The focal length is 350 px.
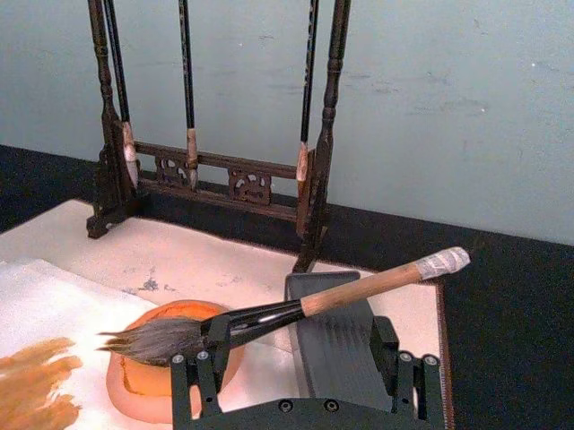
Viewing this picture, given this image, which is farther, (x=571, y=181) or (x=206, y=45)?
(x=206, y=45)

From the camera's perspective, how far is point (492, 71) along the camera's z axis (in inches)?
15.59

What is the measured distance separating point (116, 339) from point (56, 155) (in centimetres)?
55.4

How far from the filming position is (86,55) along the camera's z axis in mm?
562

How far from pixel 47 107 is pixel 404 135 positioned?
620 mm

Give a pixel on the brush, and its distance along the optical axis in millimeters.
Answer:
[270,315], 243 millimeters

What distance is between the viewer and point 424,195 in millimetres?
483

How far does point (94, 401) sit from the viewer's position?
23.5cm

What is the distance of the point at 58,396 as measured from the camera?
0.237m

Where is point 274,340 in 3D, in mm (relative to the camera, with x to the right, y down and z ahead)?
(-8, 103, 289)

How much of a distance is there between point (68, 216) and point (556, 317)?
561 mm

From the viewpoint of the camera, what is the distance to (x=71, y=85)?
59.7cm

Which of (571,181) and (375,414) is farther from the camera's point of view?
(571,181)

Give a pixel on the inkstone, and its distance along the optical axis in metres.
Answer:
(336,344), 0.239 metres

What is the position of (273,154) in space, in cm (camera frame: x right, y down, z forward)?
(-1.6, -9.1, 53.0)

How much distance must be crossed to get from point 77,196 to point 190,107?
28.5cm

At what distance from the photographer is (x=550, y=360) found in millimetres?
283

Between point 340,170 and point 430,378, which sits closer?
point 430,378

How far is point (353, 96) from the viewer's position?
0.457 meters
